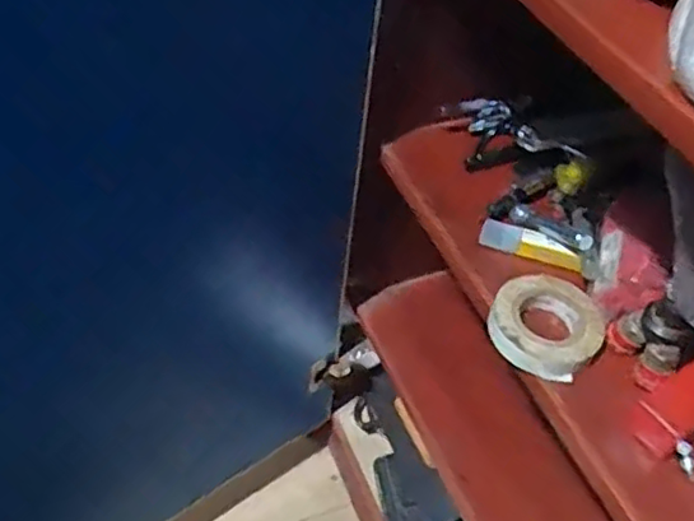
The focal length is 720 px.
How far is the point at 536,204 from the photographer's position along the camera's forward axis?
25.11 inches

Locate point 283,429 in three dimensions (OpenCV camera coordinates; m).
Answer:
(-0.082, 0.217, 0.928)

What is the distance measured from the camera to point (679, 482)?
0.482m

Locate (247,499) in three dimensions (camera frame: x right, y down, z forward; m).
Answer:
(-0.140, 0.337, 1.020)

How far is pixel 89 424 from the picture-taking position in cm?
72.1

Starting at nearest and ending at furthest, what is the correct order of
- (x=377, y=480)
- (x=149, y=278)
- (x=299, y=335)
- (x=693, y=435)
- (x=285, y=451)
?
1. (x=693, y=435)
2. (x=149, y=278)
3. (x=299, y=335)
4. (x=377, y=480)
5. (x=285, y=451)

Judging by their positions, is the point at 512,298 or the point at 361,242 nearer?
the point at 512,298

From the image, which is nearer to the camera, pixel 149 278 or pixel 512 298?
pixel 512 298

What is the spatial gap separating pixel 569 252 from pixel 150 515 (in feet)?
1.903

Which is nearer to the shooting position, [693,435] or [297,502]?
[693,435]

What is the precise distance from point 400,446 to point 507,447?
218mm

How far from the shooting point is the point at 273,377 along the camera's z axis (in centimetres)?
85.4

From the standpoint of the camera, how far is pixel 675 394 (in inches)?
19.66

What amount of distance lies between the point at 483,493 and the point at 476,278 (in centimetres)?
27.0

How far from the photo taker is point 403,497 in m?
0.900

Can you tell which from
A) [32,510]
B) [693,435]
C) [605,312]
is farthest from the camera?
[32,510]

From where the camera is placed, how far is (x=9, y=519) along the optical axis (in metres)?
0.722

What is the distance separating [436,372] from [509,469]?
13.2 cm

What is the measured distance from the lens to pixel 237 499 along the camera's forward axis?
105.2cm

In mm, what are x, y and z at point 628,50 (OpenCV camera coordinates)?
(148, -111, 384)

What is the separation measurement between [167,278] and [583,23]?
1.393 ft

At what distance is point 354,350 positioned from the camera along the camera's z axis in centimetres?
93.5

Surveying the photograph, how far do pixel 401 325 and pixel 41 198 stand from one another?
472 millimetres
